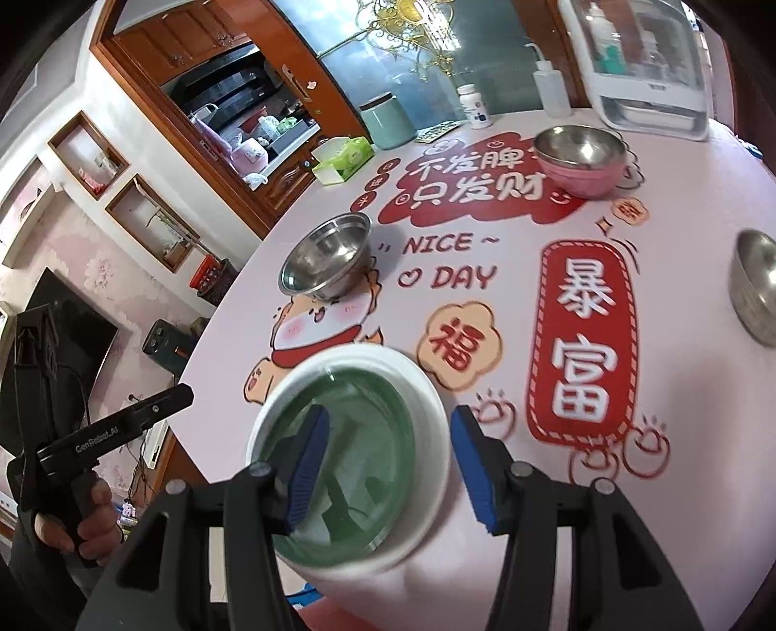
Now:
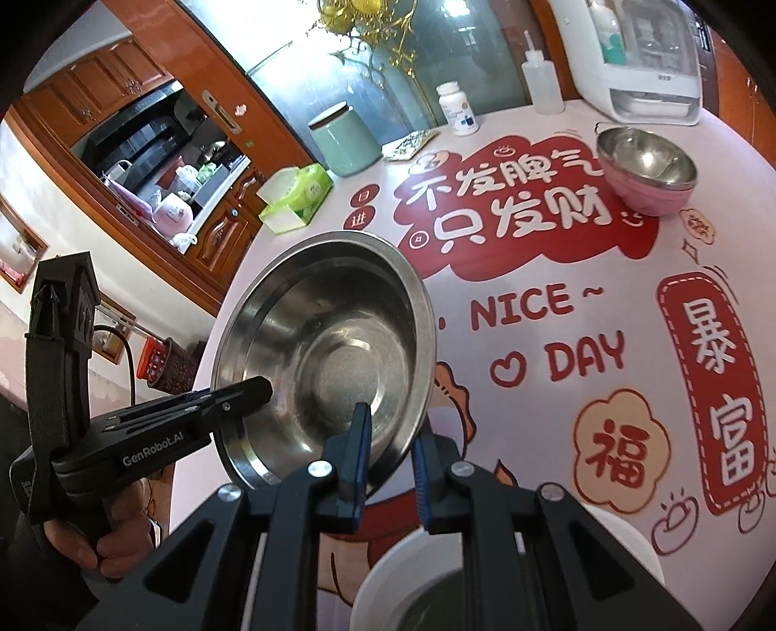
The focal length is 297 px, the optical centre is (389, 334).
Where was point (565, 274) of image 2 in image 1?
[478, 228]
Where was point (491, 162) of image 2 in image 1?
[480, 151]
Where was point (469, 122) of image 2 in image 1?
[482, 118]
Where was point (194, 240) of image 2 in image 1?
[265, 181]
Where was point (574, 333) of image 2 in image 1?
[461, 263]
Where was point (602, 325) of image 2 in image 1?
[484, 261]
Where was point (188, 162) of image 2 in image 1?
[271, 112]
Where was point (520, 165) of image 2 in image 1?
[499, 155]
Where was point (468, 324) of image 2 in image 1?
[401, 250]
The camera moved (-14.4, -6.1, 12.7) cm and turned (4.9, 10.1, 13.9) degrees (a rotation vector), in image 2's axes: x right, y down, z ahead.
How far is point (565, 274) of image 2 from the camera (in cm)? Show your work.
Match in image 1: (478, 228)
Lens distortion: too large to triangulate
Depth ≈ 23.2 cm
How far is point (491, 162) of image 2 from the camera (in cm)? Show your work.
Match in image 1: (480, 151)
Lens distortion: too large to triangulate
Depth ≈ 36.1 cm
